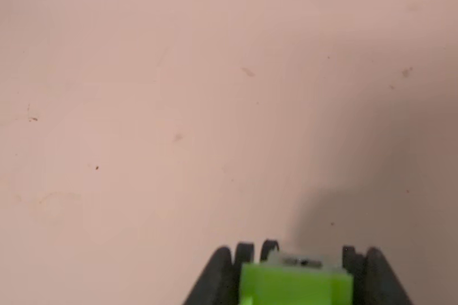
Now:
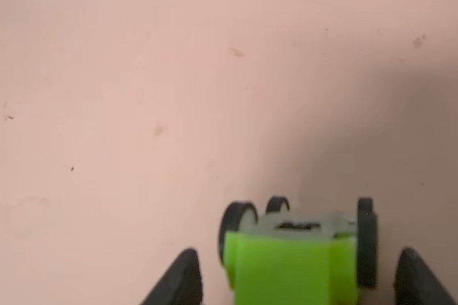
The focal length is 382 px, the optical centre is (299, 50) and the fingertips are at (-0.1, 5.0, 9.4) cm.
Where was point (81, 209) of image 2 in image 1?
[108, 205]
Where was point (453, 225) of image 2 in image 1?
[427, 226]
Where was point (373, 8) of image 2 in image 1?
[368, 42]
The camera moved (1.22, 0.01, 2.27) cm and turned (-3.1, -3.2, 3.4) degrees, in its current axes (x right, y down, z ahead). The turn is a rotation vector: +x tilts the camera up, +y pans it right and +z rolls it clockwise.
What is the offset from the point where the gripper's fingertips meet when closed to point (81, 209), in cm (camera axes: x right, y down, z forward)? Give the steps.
In image 1: (108, 205)
Lens distortion: small
With the camera's turn undone = (108, 205) rotated by (3.1, 3.2, -3.4) degrees = (146, 188)
Disparity in x = 146 − 81 = 65 px
Pixels from centre = 146 − 299 = -153 px
Depth = (focal length × move right − pixels from centre × move ahead) / disparity = (382 × 1.22 − (-153) × 2.27) / 65 = (466.04 − (-347.31)) / 65 = 813.35 / 65 = 12.5 cm
Right of the camera ≈ -7.1 cm
Down from the camera ≈ 4.9 cm
Offset = (right, down, depth) − fingertips = (-7.1, 4.9, 12.5) − (-0.1, 5.0, 9.4) = (-7.0, -0.1, 3.1) cm
Between the fingers? no
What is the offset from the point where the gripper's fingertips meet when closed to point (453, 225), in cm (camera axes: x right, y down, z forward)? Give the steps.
In image 1: (427, 226)
Lens distortion: small
With the camera's turn undone = (427, 226) rotated by (3.1, 3.2, -3.4) degrees = (458, 196)
Disparity in y = 196 − 225 = -29 px
Pixels from centre = 196 − 50 = 146 px
Depth = (focal length × move down − pixels from centre × move ahead) / disparity = (382 × 0.01 − 146 × 2.27) / (-29) = (3.82 − 331.42) / (-29) = -327.6 / (-29) = 11.3 cm
Right of the camera ≈ 4.6 cm
Down from the camera ≈ 4.9 cm
Offset = (right, down, depth) − fingertips = (4.6, 4.9, 11.3) − (-0.1, 5.0, 9.4) = (4.7, -0.1, 1.9) cm
Between the fingers? no
